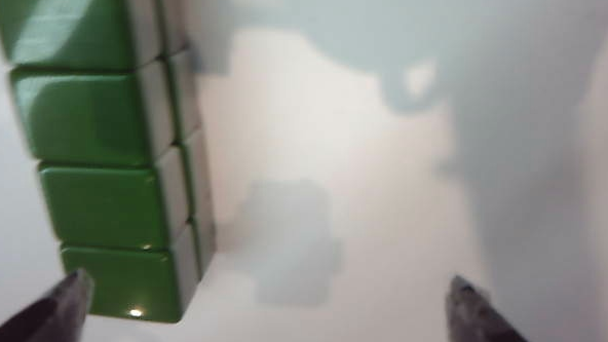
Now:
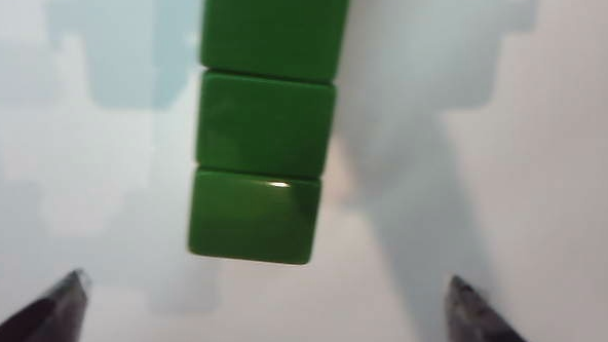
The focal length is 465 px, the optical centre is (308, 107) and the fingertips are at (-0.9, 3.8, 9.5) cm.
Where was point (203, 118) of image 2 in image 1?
[52, 204]
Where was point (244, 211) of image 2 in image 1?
[110, 280]
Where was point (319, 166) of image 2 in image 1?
[163, 241]
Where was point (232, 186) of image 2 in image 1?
[94, 259]
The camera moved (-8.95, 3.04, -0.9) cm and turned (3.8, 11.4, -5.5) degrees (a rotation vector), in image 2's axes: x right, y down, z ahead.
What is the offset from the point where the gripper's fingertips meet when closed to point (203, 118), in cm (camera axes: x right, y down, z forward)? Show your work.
In image 1: (52, 204)
Lens distortion: small
Without the rotation = (52, 204) rotated by (-3.8, -11.4, 5.5) degrees = (-103, 220)
Shift in x = -103 - 203 = -306 px
Pixels from centre = -103 - 308 = -411 px
Depth = (focal length * move right - pixels from centre * move ahead) / shift = (465 * (-8.95) - (-411) * (-0.9)) / (-306) = (-4161.75 - 369.9) / (-306) = -4531.65 / (-306) = 14.8 cm
Right of the camera = (x - centre x) * depth / focal length = (203 - 308) * 14.8 / 465 = -3.3 cm
Down from the camera = (y - centre y) * depth / focal length = (118 - 107) * 14.8 / 465 = 0.4 cm
Offset = (right, down, depth) - fingertips = (-3.3, 0.4, 14.8) - (-0.9, 3.8, 9.5) = (-2.4, -3.4, 5.3) cm
Would the fingertips close on that exact spot? no
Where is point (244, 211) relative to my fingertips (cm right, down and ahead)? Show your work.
In image 1: (110, 280)
Lens distortion: small
Without the rotation = (110, 280) rotated by (-3.8, -11.4, 5.5) degrees = (-40, 312)
Shift in x = -40 - 244 = -284 px
Pixels from centre = -40 - 308 = -348 px
Depth = (focal length * move right - pixels from centre * move ahead) / shift = (465 * (-8.95) - (-348) * (-0.9)) / (-284) = (-4161.75 - 313.2) / (-284) = -4474.95 / (-284) = 15.8 cm
Right of the camera = (x - centre x) * depth / focal length = (244 - 308) * 15.8 / 465 = -2.2 cm
Down from the camera = (y - centre y) * depth / focal length = (211 - 107) * 15.8 / 465 = 3.5 cm
Offset = (right, down, depth) - fingertips = (-2.2, 3.5, 15.8) - (-0.9, 3.8, 9.5) = (-1.3, -0.3, 6.3) cm
Would the fingertips close on that exact spot? no
